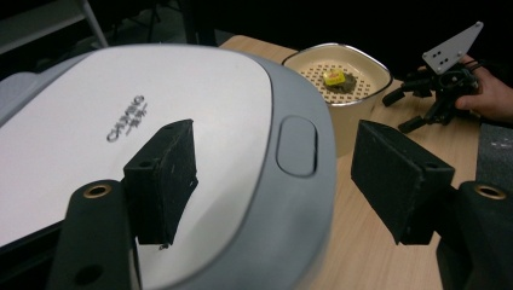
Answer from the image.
the oval latch button aperture needed (centimeters):
2.0
camera depth of the oval latch button (centimeters):
13.7
